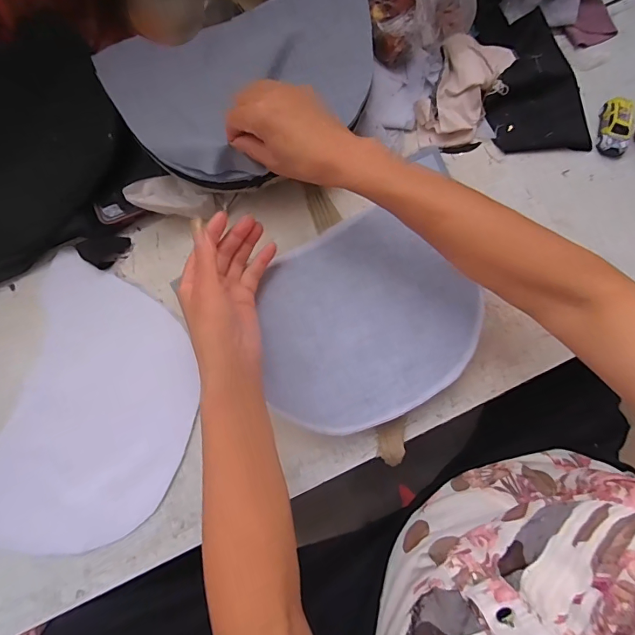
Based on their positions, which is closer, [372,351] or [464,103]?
[372,351]

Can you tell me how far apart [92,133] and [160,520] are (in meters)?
0.41

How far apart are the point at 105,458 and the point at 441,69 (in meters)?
0.54

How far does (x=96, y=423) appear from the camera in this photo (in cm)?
45.1

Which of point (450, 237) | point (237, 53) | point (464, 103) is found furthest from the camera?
point (464, 103)

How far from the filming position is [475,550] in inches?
14.03

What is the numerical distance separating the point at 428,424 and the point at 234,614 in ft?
0.71

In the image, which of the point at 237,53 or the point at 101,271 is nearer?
the point at 237,53

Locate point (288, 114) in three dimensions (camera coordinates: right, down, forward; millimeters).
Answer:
(-21, -154, 299)

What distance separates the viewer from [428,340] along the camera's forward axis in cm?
39.0

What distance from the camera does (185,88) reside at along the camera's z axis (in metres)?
0.40

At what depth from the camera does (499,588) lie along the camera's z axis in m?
0.29

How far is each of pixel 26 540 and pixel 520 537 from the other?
17.12 inches

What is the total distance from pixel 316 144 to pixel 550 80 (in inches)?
13.04

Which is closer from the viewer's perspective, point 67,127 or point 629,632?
point 629,632

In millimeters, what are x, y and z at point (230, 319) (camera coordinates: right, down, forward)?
(-66, -1, 332)

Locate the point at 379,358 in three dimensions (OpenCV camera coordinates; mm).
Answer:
(59, 34, 393)

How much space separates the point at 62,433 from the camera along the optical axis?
17.59 inches

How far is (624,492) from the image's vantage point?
263 millimetres

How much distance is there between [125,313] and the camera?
0.45 meters

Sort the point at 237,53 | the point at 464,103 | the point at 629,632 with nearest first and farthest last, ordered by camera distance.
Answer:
1. the point at 629,632
2. the point at 237,53
3. the point at 464,103

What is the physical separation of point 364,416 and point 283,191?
0.25m

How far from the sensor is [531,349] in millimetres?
412
